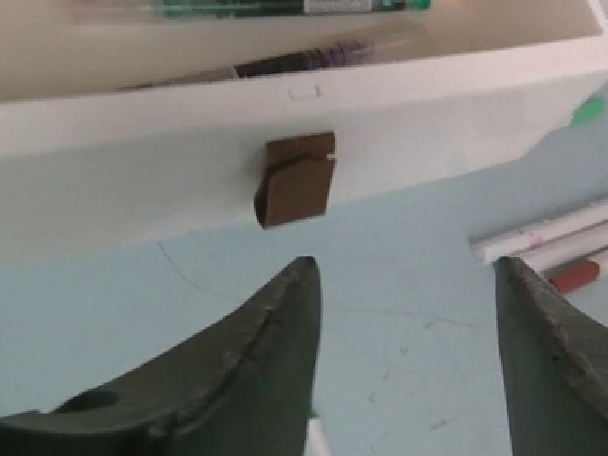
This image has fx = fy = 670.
1. Tell me if pixel (x=549, y=213) is nearer to the camera than 20 centimetres. Return a boolean.
False
2. pixel (x=483, y=114) vs pixel (x=241, y=2), which is further away
It's pixel (x=241, y=2).
3. From pixel (x=549, y=213), how far is pixel (x=483, y=114) in cm?
approx 17.6 centimetres
4. Which of these two is further from the camera: pixel (x=202, y=203), pixel (x=38, y=320)?
That would be pixel (x=38, y=320).
5. Estimate the real-world distance between pixel (x=241, y=2) and pixel (x=202, y=203). Give it in cm.
That's roughly 9.0 centimetres.
6. Now find how far pixel (x=162, y=27) is from pixel (x=38, y=320). Give it in cm.
Somewhere around 13.0 centimetres.
7. Guess how far pixel (x=162, y=27) is from the lens. Give it in cm.
25.3 centimetres.
